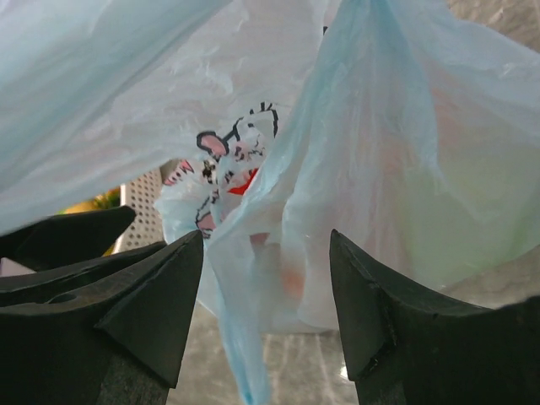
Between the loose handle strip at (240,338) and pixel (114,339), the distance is 22.4 centimeters.
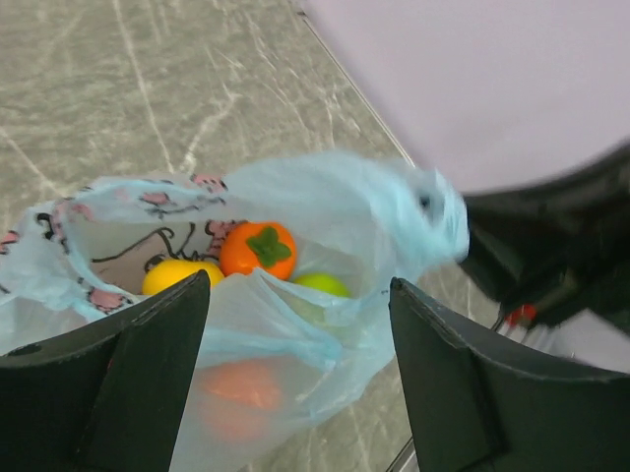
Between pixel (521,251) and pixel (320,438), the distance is 30.3 centimeters.
